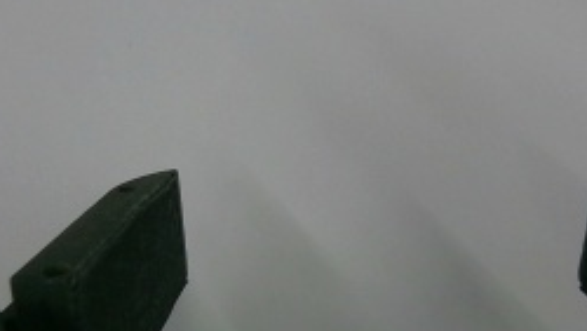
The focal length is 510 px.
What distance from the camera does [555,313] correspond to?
0.12 meters

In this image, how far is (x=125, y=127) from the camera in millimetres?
134

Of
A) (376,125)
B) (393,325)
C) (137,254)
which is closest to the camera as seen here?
(137,254)

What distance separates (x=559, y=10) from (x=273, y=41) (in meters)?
0.10

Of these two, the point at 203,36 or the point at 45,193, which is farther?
the point at 203,36

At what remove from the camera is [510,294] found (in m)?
0.12

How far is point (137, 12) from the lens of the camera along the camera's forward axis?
15.1 centimetres

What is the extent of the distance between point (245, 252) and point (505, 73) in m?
0.10

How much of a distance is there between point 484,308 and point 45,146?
4.45 inches

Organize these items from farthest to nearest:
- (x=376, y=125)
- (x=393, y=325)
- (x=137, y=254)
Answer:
(x=376, y=125) > (x=393, y=325) > (x=137, y=254)

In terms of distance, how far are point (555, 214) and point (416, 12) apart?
0.07m

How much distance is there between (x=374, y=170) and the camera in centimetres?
13.3

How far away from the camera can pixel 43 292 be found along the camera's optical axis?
0.209 ft

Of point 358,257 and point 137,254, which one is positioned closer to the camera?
point 137,254

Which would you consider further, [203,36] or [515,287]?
[203,36]

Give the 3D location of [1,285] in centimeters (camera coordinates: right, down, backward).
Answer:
(-6.2, 2.5, -11.4)

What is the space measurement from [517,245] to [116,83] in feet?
0.37

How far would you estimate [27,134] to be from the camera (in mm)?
131

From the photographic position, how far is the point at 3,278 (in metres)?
0.12

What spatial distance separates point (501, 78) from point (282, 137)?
0.07 meters

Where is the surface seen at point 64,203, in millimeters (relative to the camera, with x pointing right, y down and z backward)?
(-53, 9, -123)

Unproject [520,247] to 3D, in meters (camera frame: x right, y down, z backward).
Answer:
(0.058, 0.021, -0.125)

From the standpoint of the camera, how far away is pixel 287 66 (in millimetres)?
146
